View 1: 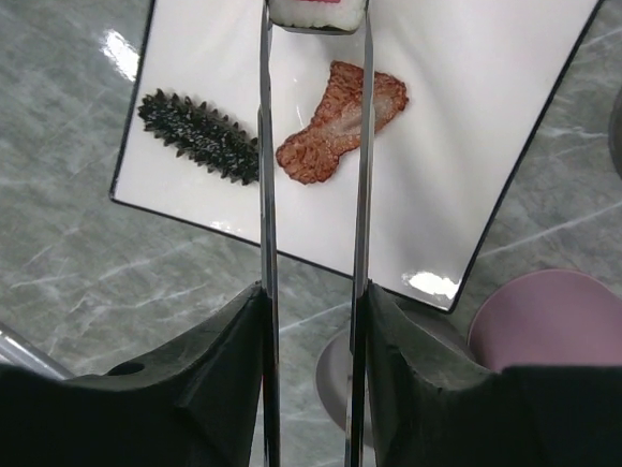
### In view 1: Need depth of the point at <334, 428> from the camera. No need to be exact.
Close to 13 inches.

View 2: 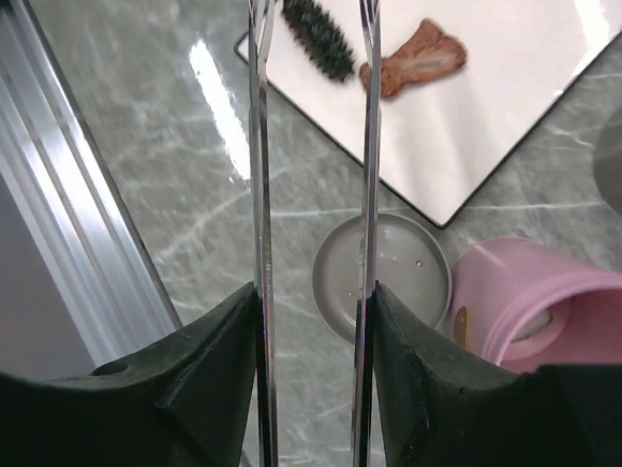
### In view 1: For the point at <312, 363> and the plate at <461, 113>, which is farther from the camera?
I think the point at <312, 363>.

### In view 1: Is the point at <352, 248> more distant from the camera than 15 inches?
no

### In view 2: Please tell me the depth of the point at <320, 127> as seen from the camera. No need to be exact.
It's about 13 inches away.

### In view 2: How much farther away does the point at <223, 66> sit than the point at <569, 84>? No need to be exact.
2 inches behind.

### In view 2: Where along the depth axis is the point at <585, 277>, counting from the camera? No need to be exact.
The depth is 8 inches.

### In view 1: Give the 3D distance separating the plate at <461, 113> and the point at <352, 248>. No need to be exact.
About 4 inches, straight-line.

